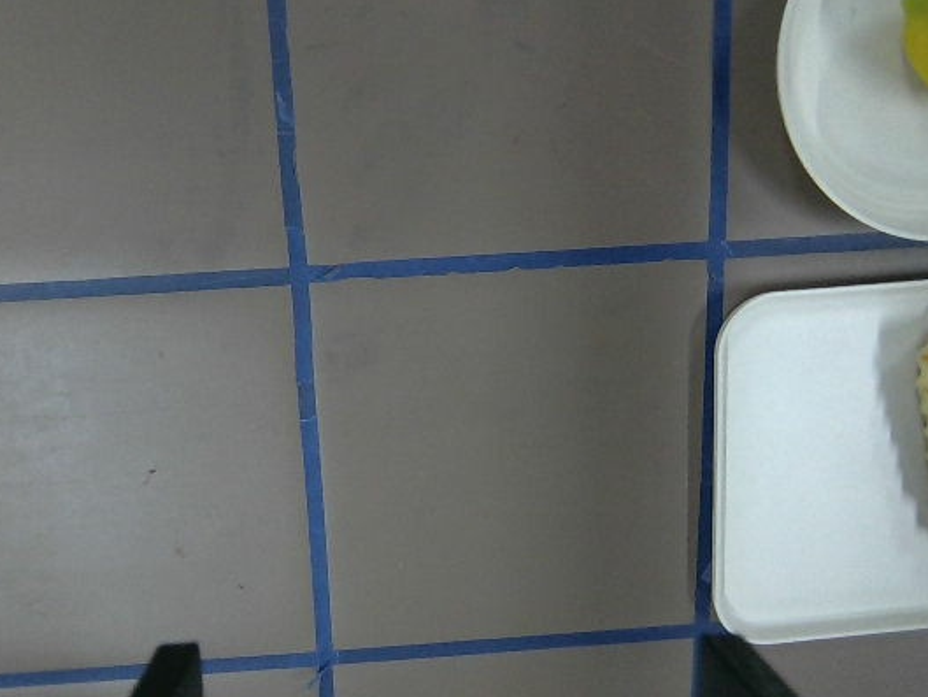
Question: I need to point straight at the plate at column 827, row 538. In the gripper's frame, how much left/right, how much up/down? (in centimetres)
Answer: 26.1 centimetres to the right and 8.9 centimetres down

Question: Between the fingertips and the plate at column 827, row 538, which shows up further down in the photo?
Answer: the fingertips

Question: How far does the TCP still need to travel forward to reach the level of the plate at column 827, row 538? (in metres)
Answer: 0.337 metres

